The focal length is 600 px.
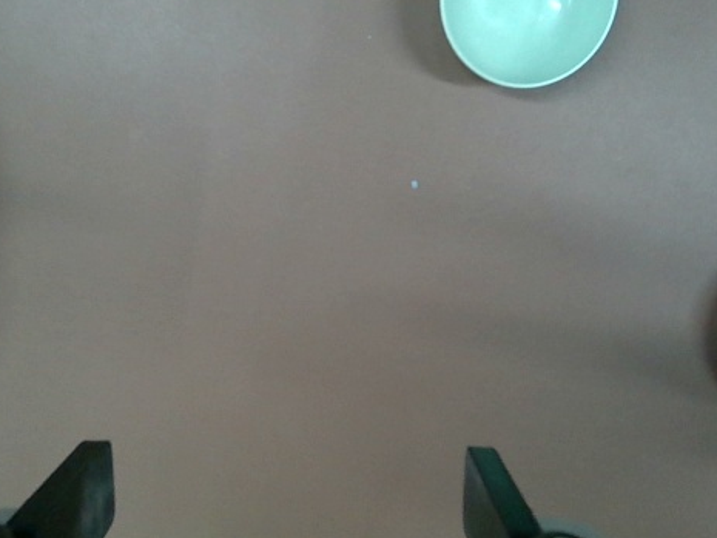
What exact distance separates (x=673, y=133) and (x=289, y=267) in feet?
1.192

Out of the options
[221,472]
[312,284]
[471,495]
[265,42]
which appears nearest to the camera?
[471,495]

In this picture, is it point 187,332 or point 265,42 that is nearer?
point 265,42

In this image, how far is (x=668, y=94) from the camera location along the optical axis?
528mm

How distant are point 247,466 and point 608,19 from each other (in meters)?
0.521

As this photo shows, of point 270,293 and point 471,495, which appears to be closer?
point 471,495

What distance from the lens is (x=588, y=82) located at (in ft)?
1.717

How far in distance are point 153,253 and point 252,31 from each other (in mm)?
220

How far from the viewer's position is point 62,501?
0.398ft

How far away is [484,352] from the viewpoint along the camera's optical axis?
58.6cm

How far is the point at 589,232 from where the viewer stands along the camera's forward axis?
0.558 m

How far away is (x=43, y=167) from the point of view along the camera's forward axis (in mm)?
528

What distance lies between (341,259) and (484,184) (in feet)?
0.483

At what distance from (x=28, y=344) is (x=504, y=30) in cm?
52.9

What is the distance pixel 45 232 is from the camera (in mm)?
543

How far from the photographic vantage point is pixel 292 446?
0.607m

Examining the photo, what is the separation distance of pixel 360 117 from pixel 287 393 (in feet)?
0.901

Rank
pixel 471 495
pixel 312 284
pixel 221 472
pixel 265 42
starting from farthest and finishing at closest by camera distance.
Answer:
pixel 221 472
pixel 312 284
pixel 265 42
pixel 471 495

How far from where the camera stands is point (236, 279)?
0.559 metres

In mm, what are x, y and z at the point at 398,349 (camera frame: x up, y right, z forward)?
(-77, 38, 583)

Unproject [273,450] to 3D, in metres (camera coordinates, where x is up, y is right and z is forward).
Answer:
(-0.185, -0.087, 0.608)

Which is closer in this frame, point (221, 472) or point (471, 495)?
point (471, 495)

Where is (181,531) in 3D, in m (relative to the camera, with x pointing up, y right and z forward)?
(-0.278, -0.189, 0.630)
